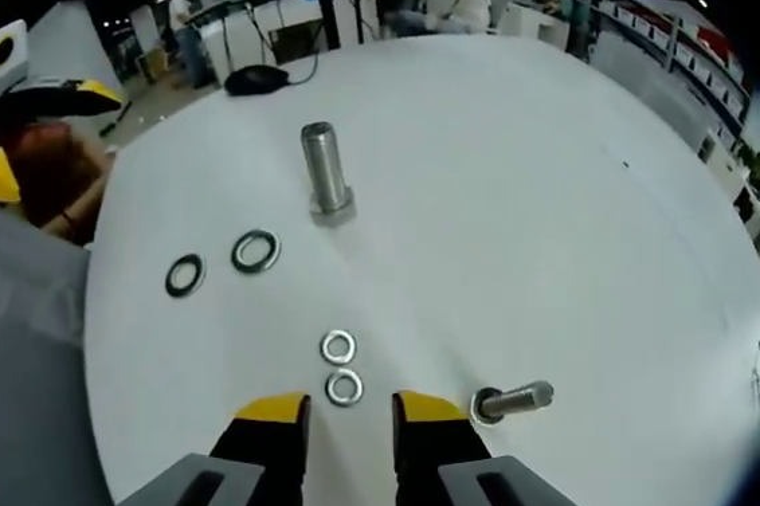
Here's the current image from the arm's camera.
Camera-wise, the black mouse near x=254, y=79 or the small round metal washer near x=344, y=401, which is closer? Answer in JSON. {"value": "small round metal washer"}
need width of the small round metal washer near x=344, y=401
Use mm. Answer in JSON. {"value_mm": 19}
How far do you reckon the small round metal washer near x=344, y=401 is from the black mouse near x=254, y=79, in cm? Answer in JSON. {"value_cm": 41.1}
